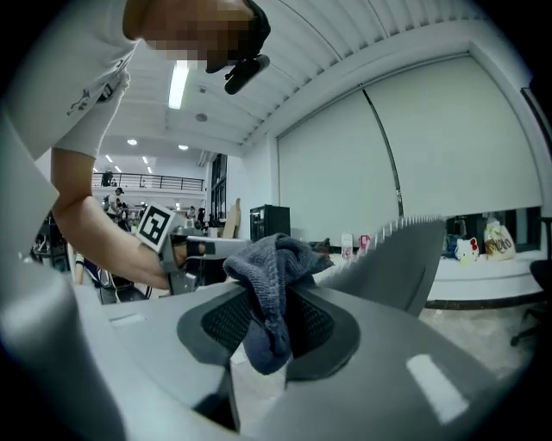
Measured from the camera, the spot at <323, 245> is 159 centimeters away.
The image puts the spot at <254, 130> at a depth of 260 centimeters.
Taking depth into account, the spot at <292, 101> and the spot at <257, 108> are 68 centimeters apart.
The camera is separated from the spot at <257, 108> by 200 centimeters.
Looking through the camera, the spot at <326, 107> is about 159 centimeters away.
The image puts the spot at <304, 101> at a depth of 159 centimeters.
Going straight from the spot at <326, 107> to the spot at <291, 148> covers 92 centimeters.
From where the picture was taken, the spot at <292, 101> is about 174 centimeters away.
